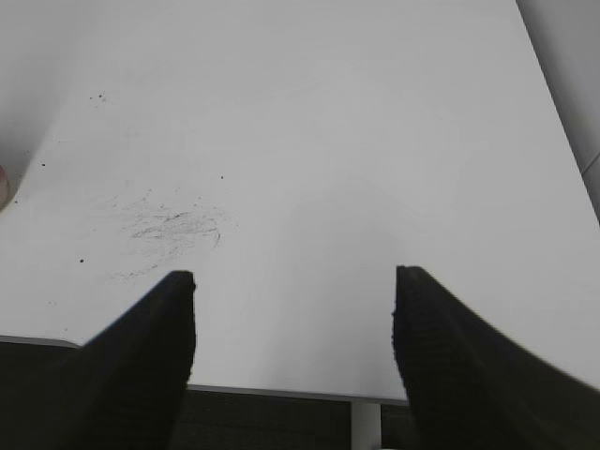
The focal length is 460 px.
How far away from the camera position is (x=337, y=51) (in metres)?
0.549

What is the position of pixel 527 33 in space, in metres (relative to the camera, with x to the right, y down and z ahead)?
(0.283, -0.219, 0.583)

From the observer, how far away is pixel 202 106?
0.489 metres

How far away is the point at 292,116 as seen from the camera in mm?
485

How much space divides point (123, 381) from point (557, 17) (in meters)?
0.668

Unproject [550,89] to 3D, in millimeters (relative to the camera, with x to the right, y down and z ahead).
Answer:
(301, -143, 562)

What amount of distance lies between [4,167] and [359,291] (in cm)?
34.6

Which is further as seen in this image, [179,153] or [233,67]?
[233,67]

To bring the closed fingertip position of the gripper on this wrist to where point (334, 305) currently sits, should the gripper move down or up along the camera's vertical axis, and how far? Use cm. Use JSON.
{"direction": "down", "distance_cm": 5.2}

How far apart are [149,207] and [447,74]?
1.180 ft

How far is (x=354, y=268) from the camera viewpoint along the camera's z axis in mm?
385

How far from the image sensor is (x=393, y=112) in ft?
1.619

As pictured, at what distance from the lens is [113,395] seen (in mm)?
69

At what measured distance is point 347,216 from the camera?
0.415 metres

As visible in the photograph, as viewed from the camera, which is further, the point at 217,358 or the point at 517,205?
the point at 517,205

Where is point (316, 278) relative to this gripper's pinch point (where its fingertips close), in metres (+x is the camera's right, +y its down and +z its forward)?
(0.013, 0.033, 0.258)

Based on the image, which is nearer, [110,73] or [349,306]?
[349,306]

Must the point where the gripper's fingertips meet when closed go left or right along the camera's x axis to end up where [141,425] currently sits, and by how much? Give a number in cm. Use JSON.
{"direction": "left", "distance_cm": 2.7}

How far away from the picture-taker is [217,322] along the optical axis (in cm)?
35.5

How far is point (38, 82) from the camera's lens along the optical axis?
1.639 feet

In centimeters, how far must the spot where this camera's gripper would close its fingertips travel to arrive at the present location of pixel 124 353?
5.1

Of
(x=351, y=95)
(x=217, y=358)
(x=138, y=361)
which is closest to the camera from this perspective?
(x=138, y=361)

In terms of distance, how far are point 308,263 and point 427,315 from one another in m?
0.293

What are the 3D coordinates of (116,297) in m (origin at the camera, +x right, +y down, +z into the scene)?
(-0.145, 0.071, 0.363)

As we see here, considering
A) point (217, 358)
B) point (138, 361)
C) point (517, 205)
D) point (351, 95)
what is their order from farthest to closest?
1. point (351, 95)
2. point (517, 205)
3. point (217, 358)
4. point (138, 361)

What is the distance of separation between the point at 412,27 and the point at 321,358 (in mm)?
431

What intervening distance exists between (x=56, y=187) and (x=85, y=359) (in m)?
0.394
